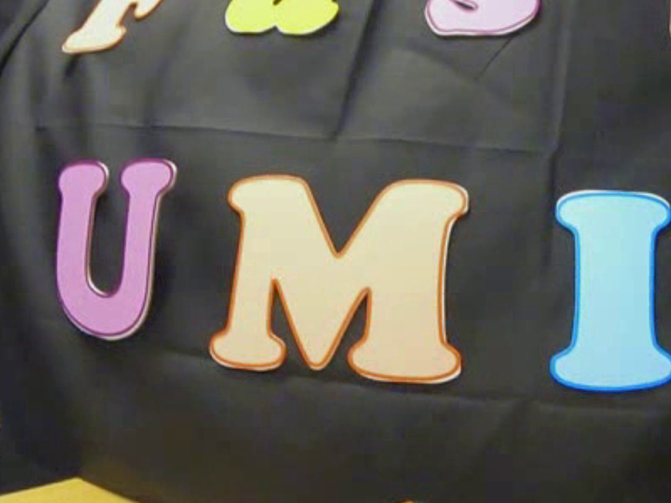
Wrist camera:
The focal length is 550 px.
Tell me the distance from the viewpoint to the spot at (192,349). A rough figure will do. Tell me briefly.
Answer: Seen from the camera, the spot at (192,349) lies at a depth of 0.79 m.
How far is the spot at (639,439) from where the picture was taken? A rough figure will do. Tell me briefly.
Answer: The z-distance from the camera to the spot at (639,439) is 0.59 m.
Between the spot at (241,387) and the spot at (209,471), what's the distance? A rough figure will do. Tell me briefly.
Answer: Taking depth into account, the spot at (241,387) and the spot at (209,471) are 0.17 m apart.
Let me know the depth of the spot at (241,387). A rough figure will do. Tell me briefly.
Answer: From the lens, the spot at (241,387) is about 0.76 m away.
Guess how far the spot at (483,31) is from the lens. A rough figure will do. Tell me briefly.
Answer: In camera coordinates, the spot at (483,31) has a depth of 0.80 m.
